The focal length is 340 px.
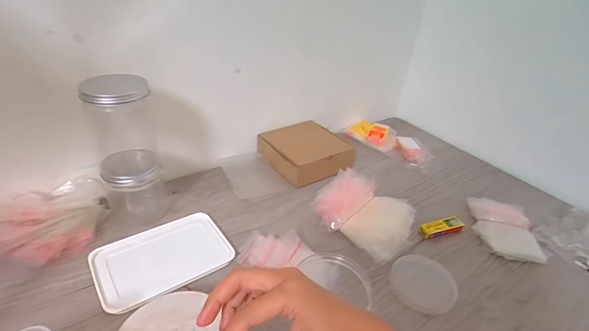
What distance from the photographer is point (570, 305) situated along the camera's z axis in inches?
21.54

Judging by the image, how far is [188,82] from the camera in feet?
2.082

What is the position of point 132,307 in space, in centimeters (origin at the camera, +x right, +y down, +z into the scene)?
(-21.8, 19.1, 45.7)

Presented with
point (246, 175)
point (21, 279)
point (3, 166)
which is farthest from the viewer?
point (246, 175)

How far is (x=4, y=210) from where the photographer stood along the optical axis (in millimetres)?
501

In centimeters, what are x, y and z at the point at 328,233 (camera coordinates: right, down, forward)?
(6.0, 12.1, 60.5)

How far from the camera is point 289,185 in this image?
715 millimetres

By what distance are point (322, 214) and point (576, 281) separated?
17.90 inches

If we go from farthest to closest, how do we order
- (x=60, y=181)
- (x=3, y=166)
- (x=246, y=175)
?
1. (x=246, y=175)
2. (x=60, y=181)
3. (x=3, y=166)

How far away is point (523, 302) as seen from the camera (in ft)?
1.783

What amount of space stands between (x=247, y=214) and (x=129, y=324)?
276 mm

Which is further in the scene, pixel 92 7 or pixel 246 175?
pixel 246 175

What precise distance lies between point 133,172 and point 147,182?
0.044 metres

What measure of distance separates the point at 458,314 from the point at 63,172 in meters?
0.676

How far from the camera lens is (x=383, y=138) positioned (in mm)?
890

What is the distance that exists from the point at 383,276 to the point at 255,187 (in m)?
0.305

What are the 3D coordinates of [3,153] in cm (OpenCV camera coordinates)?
(-44.7, -1.9, 52.1)

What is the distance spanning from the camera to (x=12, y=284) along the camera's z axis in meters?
0.472

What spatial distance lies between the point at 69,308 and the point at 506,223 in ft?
2.512

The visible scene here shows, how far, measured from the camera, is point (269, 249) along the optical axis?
53.6cm

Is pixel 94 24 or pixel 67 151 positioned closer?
pixel 94 24

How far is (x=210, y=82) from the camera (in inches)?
26.95
